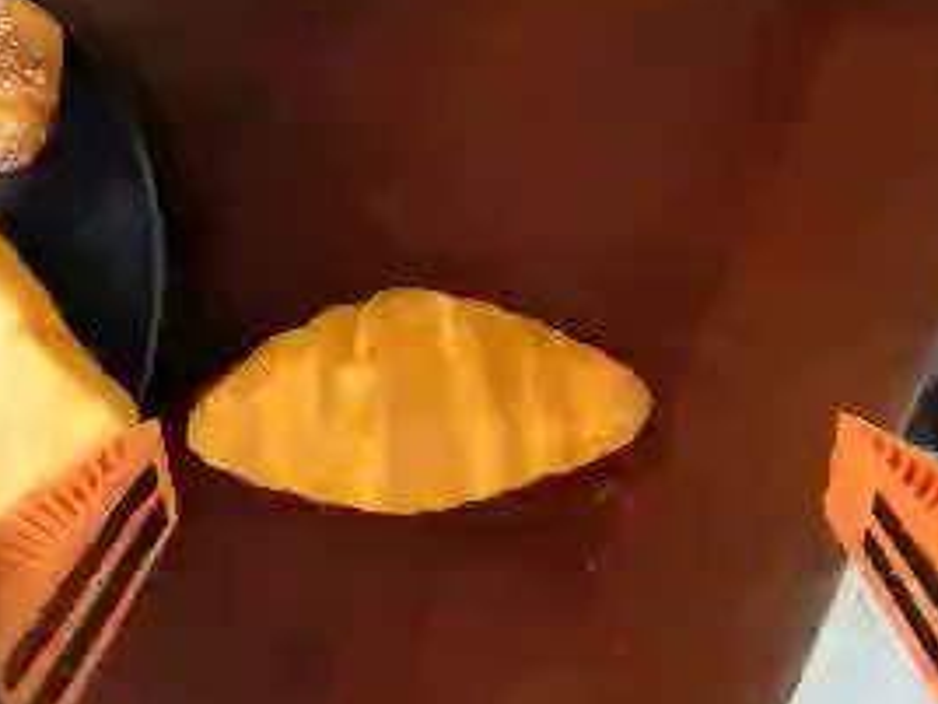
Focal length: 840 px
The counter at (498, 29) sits 29.5 cm from the camera.
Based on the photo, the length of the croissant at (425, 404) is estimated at 14.1 cm.
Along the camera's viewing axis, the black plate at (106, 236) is 28.1 cm out.
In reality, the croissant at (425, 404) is 6.5 cm wide.
